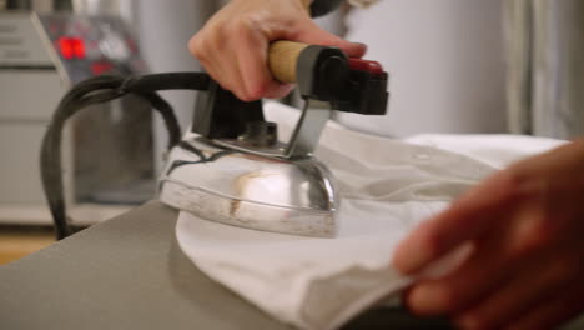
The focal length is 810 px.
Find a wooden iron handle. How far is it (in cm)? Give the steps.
Location: (285, 59)
Endpoints: (280, 80), (288, 41)
Apparent size = sqrt((288 - 280)^2 + (80 - 41)^2) = 40 px
Real size ≈ 3.4 cm
Depth = focal length * real size / apparent size = 810 * 3.4 / 40 = 68.8 cm
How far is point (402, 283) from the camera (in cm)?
48.5
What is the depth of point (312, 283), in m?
0.493
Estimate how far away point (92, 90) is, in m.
0.802
